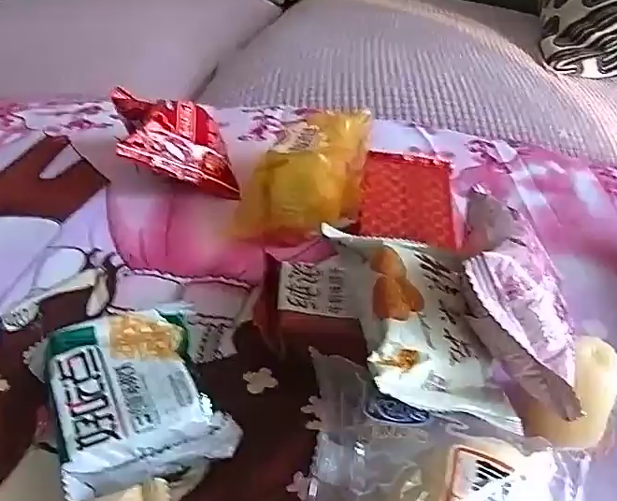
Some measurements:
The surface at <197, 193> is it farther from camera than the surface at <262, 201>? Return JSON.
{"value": true}
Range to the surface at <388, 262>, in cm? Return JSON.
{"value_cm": 19.6}
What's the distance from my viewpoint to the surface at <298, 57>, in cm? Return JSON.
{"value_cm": 54.6}
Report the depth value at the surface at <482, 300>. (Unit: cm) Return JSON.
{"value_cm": 16.9}
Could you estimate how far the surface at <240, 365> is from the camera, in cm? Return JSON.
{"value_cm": 22.4}
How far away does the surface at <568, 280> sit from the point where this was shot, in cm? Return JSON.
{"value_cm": 28.5}
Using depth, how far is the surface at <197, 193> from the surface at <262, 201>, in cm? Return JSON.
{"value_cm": 5.8}
